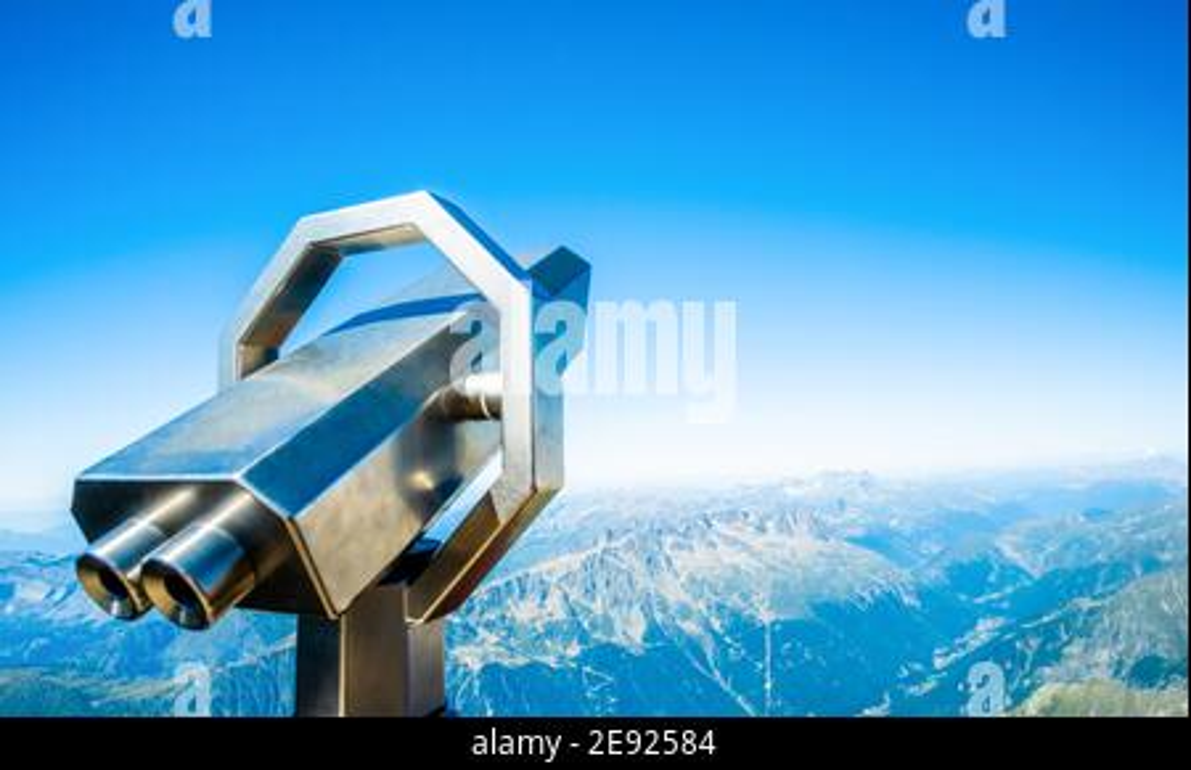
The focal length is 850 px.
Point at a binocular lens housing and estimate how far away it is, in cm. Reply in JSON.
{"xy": [181, 559], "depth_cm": 49.4}
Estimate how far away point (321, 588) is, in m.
0.550
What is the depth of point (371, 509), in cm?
58.6
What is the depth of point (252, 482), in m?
0.522
